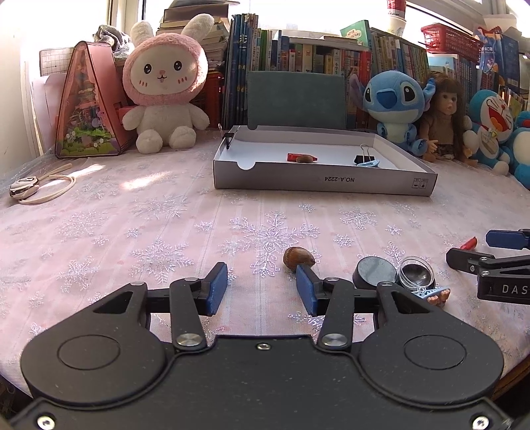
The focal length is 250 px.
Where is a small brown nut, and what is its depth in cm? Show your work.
Pixel: (295, 256)
Edges: (283, 261), (311, 253)
Apparent span = sqrt((311 - 283)**2 + (261 - 253)**2) = 29 px
Physical span ~ 2.1 cm
Distance from the camera = focal length * physical span / apparent span = 250 * 2.1 / 29 = 18.1 cm
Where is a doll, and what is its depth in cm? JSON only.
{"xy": [444, 124], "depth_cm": 46.5}
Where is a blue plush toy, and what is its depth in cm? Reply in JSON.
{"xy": [394, 99], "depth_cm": 42.4}
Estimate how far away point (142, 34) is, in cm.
36.3
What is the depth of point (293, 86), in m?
0.478
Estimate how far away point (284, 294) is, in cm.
16.0
